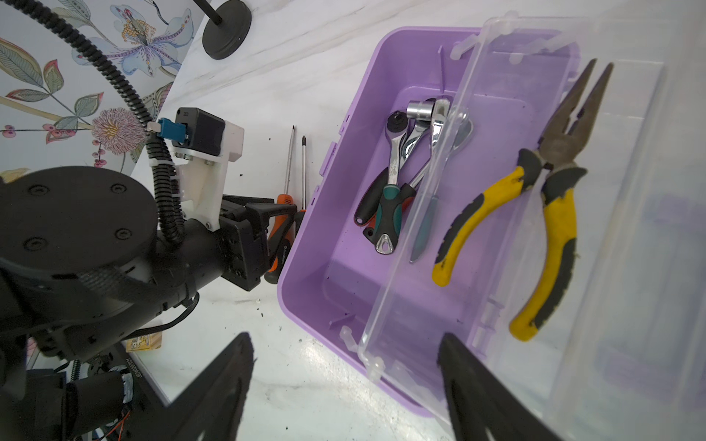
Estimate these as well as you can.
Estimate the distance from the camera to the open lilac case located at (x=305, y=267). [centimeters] 24.4
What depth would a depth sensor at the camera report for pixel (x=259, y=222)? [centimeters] 22.9
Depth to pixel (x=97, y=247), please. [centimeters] 12.1
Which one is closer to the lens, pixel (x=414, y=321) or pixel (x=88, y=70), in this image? pixel (x=414, y=321)
